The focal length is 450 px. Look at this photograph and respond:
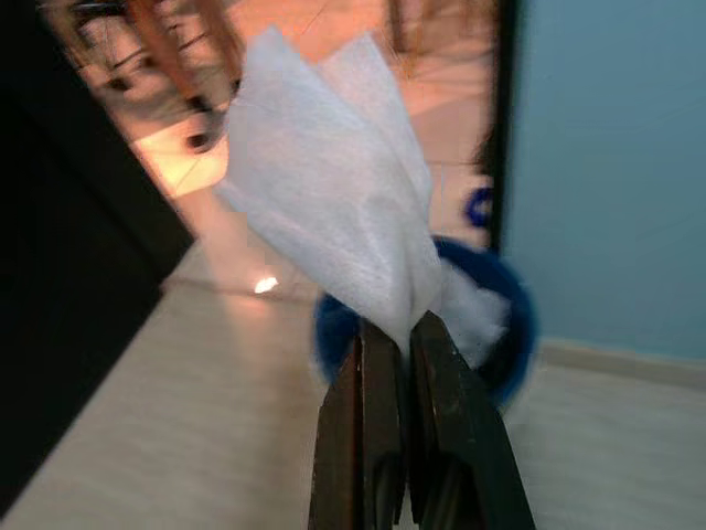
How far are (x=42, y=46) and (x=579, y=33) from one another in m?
0.89

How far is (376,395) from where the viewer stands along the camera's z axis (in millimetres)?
73

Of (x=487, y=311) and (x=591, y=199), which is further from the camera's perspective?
(x=487, y=311)

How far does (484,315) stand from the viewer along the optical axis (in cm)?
62.4

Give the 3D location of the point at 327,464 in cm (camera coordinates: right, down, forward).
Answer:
(-0.4, 3.0, 6.6)

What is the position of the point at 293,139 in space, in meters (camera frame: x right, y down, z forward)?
(-0.013, -0.027, 0.101)

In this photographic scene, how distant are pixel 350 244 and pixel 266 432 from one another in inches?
32.52

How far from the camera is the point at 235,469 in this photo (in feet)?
2.66

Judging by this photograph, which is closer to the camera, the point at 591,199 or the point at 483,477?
the point at 483,477

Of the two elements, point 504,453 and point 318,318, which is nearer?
point 504,453

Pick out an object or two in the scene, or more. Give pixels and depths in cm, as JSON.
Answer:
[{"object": "bin", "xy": [501, 319], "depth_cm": 62.0}, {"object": "tissue", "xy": [337, 204], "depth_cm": 9.3}]

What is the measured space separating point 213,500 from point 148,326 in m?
0.44

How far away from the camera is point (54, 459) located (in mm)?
888

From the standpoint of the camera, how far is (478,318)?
624 mm

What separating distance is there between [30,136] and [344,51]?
90.3 cm

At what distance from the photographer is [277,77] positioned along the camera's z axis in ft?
0.35

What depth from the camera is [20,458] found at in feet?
2.78

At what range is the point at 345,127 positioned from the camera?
99 millimetres
